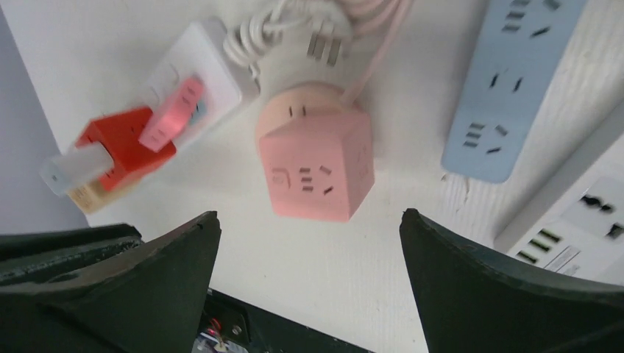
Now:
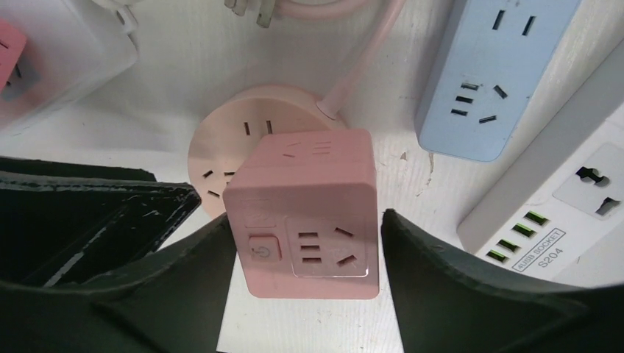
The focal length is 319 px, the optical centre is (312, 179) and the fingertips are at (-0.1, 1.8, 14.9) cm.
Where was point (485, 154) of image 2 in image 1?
[494, 176]
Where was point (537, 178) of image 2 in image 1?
[548, 201]
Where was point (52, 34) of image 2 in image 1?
[216, 83]
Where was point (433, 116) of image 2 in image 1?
[450, 146]
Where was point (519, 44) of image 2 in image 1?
[512, 96]
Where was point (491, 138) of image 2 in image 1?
[497, 164]
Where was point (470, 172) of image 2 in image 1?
[498, 194]
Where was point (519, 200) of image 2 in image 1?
[534, 218]
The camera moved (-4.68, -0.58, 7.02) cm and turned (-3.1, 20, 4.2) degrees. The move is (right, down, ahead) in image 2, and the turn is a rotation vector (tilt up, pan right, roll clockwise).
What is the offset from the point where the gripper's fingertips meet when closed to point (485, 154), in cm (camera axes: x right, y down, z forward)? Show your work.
Same point in image 1: (494, 176)
Lens distortion: small
Without the rotation = (494, 176) rotated by (3.1, -20, -4.2) degrees = (366, 152)
Disparity in x = 366 − 485 = -119 px
Pixels from centre = 366 − 312 = 54 px
Depth = (focal length × move right − pixels from centre × move ahead) ÷ disparity = (319 × (-4.68) − 54 × 7.02) ÷ (-119) = (-1492.92 − 379.08) ÷ (-119) = -1872 ÷ (-119) = 15.7 cm
Right of the camera = (x − centre x) × depth ÷ focal length = (485 − 312) × 15.7 ÷ 319 = 8.5 cm
Down from the camera = (y − centre y) × depth ÷ focal length = (154 − 179) × 15.7 ÷ 319 = -1.2 cm
Offset = (right, down, depth) − fingertips = (8.5, -1.2, 15.7) − (-0.1, 1.8, 14.9) = (8.6, -3.0, 0.8) cm
Between the fingers? no
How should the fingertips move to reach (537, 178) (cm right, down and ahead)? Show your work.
Same point in image 1: (548, 201)
Lens distortion: small
Without the rotation = (548, 201) rotated by (3.1, -20, -4.2) degrees = (407, 171)
Disparity in x = 407 − 537 = -130 px
Pixels from centre = 407 − 312 = 95 px
Depth = (focal length × move right − pixels from centre × move ahead) ÷ disparity = (319 × (-4.68) − 95 × 7.02) ÷ (-130) = (-1492.92 − 666.9) ÷ (-130) = -2159.82 ÷ (-130) = 16.6 cm
Right of the camera ≈ 11.9 cm
Down from the camera ≈ -0.1 cm
Offset = (right, down, depth) − fingertips = (11.9, -0.1, 16.6) − (-0.1, 1.8, 14.9) = (12.0, -1.9, 1.7) cm
Between the fingers? no
